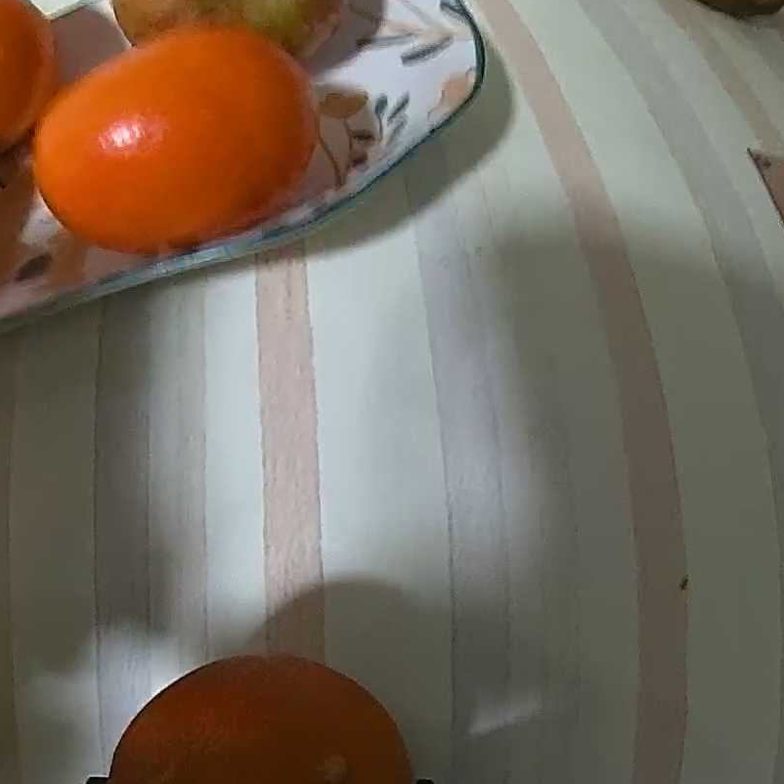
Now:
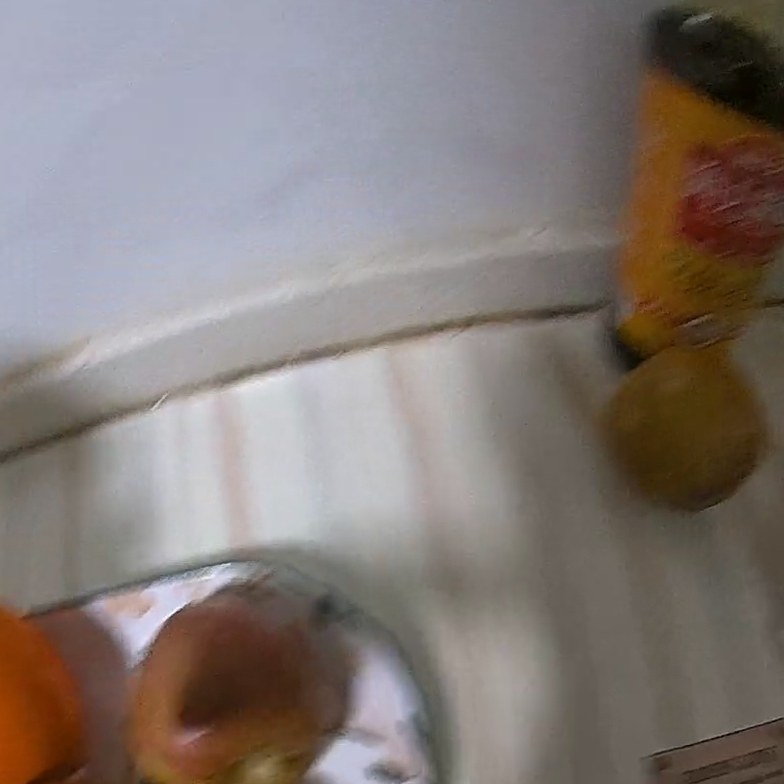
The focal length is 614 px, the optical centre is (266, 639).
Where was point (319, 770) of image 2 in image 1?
[344, 78]
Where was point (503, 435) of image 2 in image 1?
out of view
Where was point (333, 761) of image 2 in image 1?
[361, 68]
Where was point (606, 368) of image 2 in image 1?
out of view
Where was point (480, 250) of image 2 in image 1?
out of view
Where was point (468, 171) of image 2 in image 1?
out of view
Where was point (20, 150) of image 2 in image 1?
out of view
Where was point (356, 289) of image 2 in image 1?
out of view
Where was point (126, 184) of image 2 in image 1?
out of view
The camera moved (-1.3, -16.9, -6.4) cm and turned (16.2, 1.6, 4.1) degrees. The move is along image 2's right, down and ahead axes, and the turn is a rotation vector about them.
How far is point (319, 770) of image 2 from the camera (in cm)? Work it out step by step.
In image 1: (344, 78)
Lens distortion: too large to triangulate
Depth ≈ 22.1 cm
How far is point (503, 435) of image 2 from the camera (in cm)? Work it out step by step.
In image 1: out of view, so can't triangulate
Depth ≈ 23.9 cm
